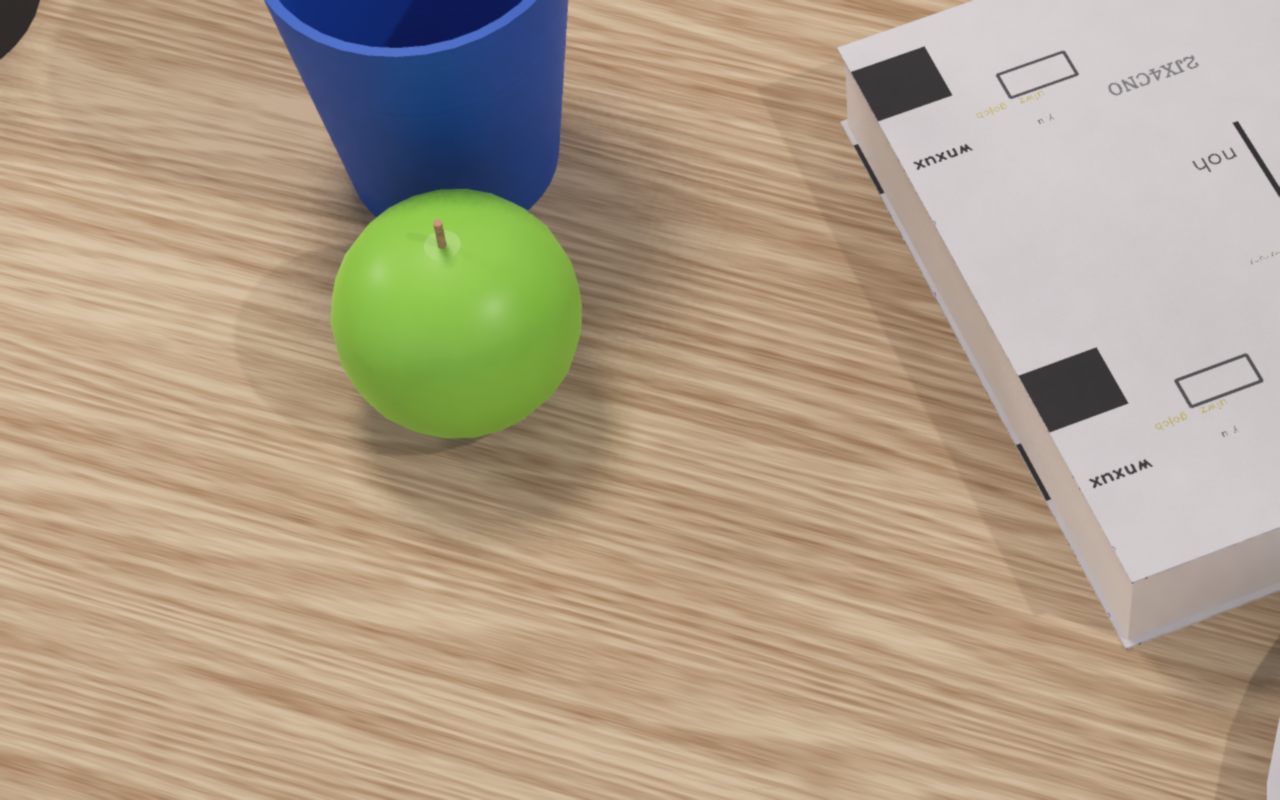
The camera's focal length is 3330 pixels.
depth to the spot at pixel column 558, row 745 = 0.882 m
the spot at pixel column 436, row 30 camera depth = 0.995 m
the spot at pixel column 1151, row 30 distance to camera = 0.957 m
